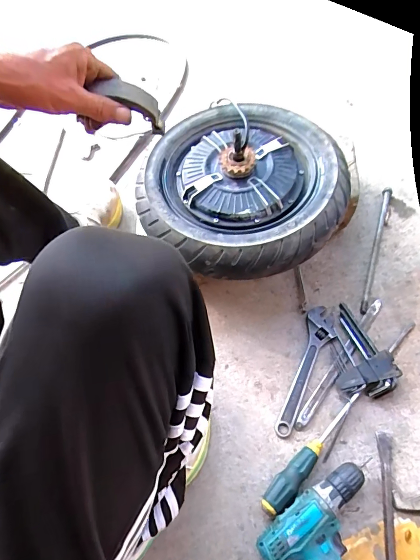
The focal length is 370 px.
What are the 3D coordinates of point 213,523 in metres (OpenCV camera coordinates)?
(0.005, 0.370, 0.560)

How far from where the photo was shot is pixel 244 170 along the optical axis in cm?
63.0

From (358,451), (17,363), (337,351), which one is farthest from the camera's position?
(337,351)

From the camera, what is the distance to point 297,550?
501mm

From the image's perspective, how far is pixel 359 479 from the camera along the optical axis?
54.6 centimetres

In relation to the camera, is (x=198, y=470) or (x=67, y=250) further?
(x=198, y=470)

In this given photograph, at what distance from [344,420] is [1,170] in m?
0.632

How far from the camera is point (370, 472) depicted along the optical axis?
57.8 centimetres

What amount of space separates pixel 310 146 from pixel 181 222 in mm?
279

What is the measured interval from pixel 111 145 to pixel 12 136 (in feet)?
1.075

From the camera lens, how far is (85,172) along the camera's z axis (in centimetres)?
98.9

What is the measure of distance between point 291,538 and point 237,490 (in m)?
0.102

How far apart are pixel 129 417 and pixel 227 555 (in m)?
0.425

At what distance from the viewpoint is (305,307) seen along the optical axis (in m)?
0.708

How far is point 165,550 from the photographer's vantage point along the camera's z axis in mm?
549

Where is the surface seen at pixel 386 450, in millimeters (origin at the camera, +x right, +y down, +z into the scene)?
(279, 270, 583)

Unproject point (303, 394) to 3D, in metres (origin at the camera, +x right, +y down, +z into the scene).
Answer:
(0.161, 0.198, 0.636)

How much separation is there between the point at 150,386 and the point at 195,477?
407 mm

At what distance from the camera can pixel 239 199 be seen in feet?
2.050

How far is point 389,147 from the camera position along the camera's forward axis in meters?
1.149

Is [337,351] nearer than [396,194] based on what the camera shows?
Yes

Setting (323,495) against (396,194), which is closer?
(323,495)

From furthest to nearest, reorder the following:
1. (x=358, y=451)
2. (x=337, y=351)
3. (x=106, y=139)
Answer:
(x=106, y=139)
(x=337, y=351)
(x=358, y=451)
